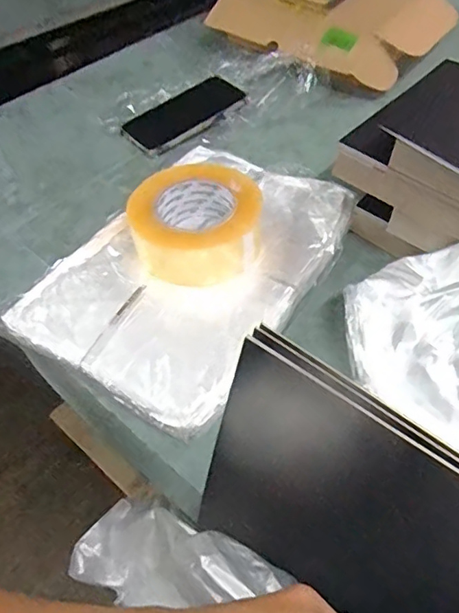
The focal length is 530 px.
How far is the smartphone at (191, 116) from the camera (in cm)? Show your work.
Edge pixels: (133, 144), (236, 86)
Physical size across the line of sight: about 15.9 cm
Size in pixels = sqrt((236 - 133)^2 + (144 - 86)^2) = 118 px
Depth = focal length * physical size / size in pixels = 530 * 15.9 / 118 = 71.4 cm
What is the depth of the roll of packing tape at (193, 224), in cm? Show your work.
Edge pixels: (125, 212), (261, 212)
Physical size across the line of sight: about 13.6 cm
Size in pixels = 261 - 125 = 136 px
Depth = focal length * physical size / size in pixels = 530 * 13.6 / 136 = 53.0 cm
